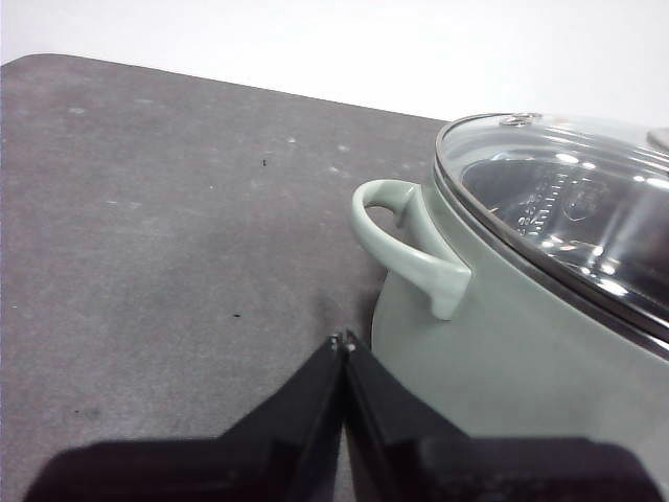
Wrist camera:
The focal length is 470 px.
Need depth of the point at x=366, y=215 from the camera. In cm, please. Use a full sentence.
Relative to the camera, the point at x=366, y=215 sits at a depth of 19.9 cm.

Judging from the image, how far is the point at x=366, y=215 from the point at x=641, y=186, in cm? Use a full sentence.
The point at x=366, y=215 and the point at x=641, y=186 sit about 21.3 cm from each other.

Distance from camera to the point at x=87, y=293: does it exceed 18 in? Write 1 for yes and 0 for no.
0

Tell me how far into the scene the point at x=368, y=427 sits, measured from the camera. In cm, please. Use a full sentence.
From where the picture was taken, the point at x=368, y=427 is about 8.5 cm away.

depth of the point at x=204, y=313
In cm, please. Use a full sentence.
The camera sees the point at x=204, y=313 at a depth of 30.2 cm.

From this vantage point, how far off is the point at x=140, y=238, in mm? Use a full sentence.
Measured from the camera, the point at x=140, y=238 is 354 mm away.

